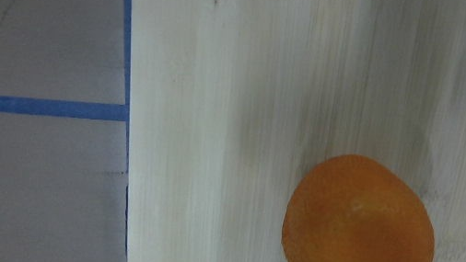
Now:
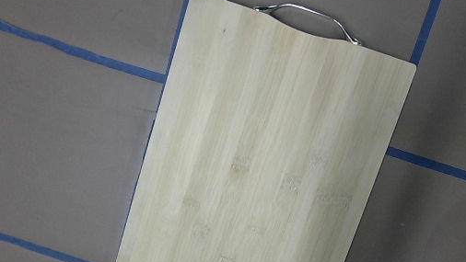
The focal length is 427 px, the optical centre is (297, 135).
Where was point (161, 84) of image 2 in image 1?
[123, 122]
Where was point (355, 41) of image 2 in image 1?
out of view
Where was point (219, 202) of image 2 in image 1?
out of view
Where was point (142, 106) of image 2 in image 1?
[100, 168]
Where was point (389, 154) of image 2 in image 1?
out of view
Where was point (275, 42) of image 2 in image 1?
[319, 2]
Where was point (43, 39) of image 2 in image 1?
out of view
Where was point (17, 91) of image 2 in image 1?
out of view
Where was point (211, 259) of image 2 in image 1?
out of view
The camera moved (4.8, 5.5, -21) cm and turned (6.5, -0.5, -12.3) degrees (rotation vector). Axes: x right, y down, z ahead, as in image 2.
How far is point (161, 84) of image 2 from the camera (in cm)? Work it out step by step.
Same point in image 1: (123, 122)
Lens distortion: small
With the camera's turn undone = (123, 122) rotated by (-6.5, 0.5, 12.3) degrees = (129, 134)
Parallax in y = 134 − 84 = 50 px
Pixels from centre = 134 − 135 = -1 px
Depth = (focal length × move down − pixels from centre × move ahead) / parallax = (427 × 5.5 − (-1) × (-21)) / 50 = (2348.5 − 21) / 50 = 2327.5 / 50 = 46.5 cm
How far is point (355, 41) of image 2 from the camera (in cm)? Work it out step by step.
Same point in image 1: out of view, so can't triangulate
Depth ≈ 44.5 cm
